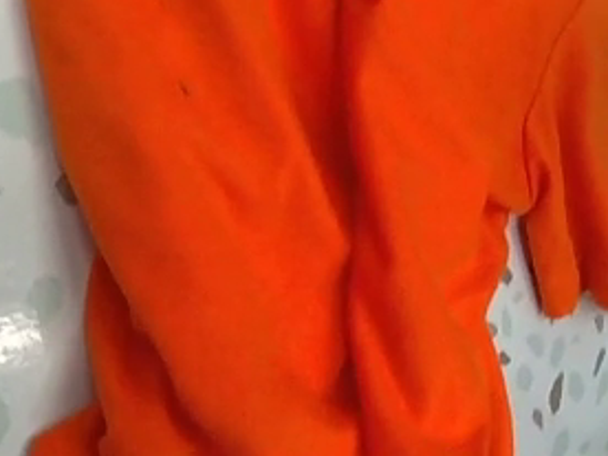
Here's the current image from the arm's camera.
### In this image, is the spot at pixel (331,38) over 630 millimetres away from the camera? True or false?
False

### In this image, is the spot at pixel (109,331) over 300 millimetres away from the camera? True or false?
False

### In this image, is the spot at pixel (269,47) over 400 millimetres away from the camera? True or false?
False

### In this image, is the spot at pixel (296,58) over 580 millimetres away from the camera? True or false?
False

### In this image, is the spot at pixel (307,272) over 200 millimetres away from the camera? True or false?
True

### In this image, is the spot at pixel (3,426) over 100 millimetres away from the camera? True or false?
True

